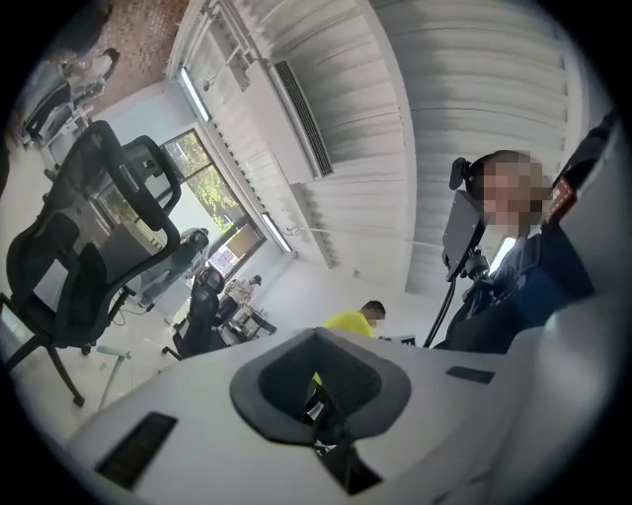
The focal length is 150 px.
between pixel (236,215) and pixel (380,186) which is further from camera

Pixel (236,215)

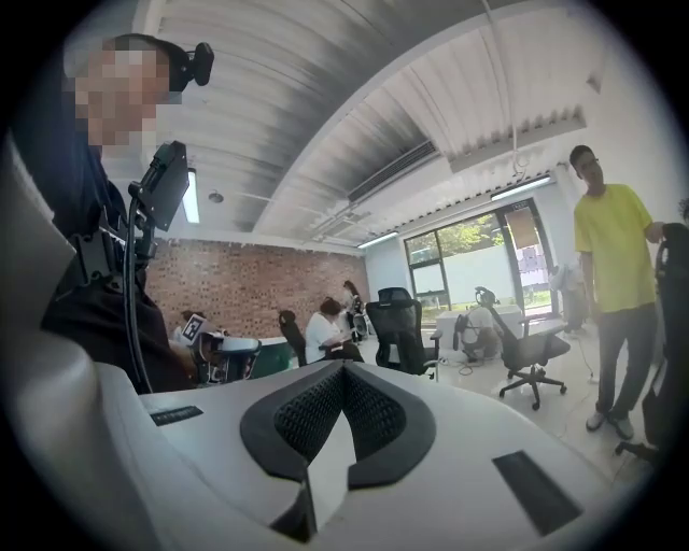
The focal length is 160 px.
between pixel (248,152) and pixel (376,210) which is further from camera

Pixel (376,210)

